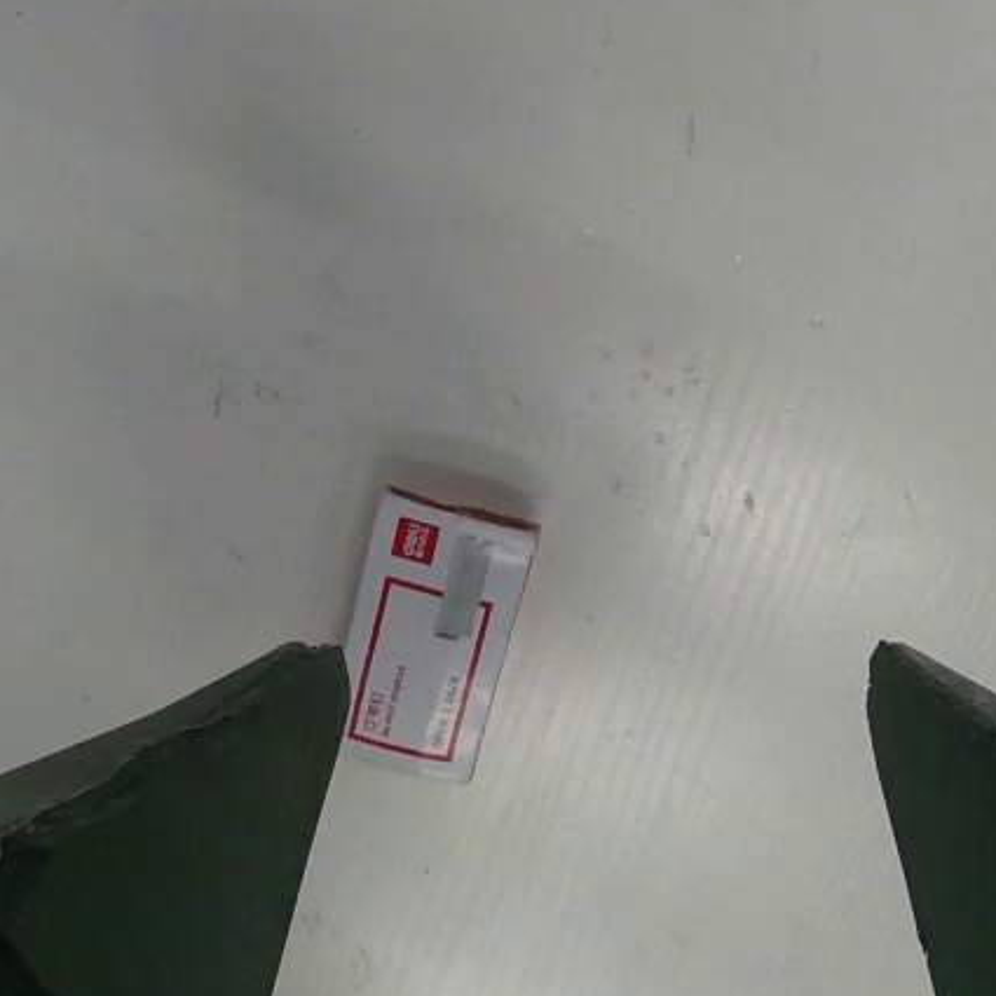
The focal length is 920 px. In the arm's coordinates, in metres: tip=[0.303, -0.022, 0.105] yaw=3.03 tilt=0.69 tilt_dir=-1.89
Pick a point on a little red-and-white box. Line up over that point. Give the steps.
Little red-and-white box: pixel (448, 565)
Spot straight below the gripper: (544, 548)
Error right in the image: about -0.024 m
Error up in the image: about -0.002 m
Image right, in the arm's axes = (cos(yaw), sin(yaw)) = (cos(3.03), sin(3.03)) = (-0.994, 0.111)
Image up, in the arm's axes = (-sin(yaw), cos(yaw)) = (-0.111, -0.994)
Move = error right * image right + error up * image up = -0.024 * (-0.994, 0.111) + (-0.002) * (-0.111, -0.994) = (0.024, -0.001) m
Target = tip + move = (0.303, -0.022) + (0.024, -0.001) = (0.327, -0.023) m
Distance to move = sqrt(0.024^2 + (-0.001)^2) = 0.024 m
Lined up to begin with (within 0.02 m)? 0.024 >= 0.02, so no
